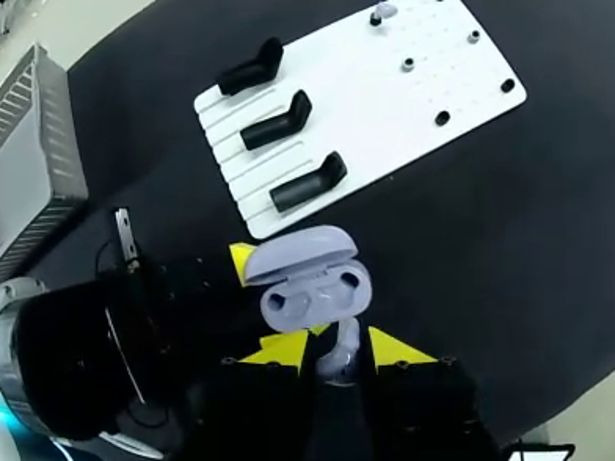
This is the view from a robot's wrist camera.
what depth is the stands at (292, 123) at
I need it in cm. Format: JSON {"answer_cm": 27.0}
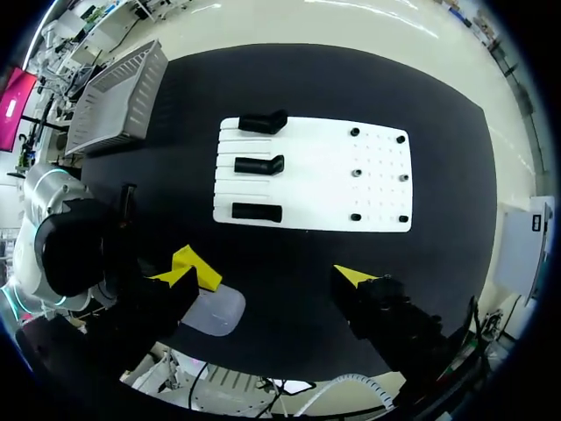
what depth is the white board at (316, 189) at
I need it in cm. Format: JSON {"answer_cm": 24.2}
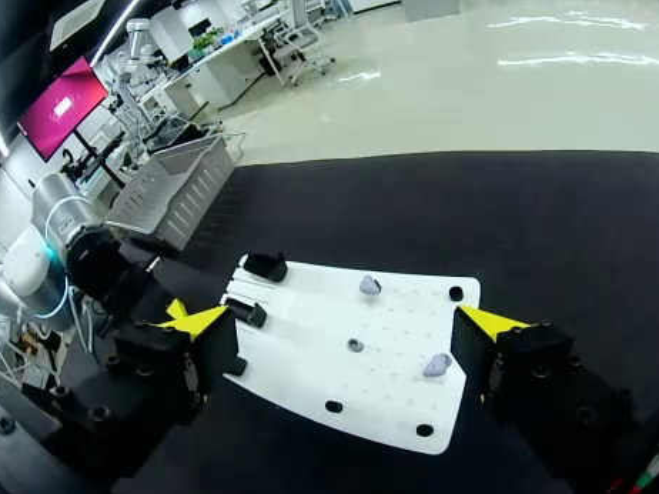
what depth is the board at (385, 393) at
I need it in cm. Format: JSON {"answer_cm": 23.1}
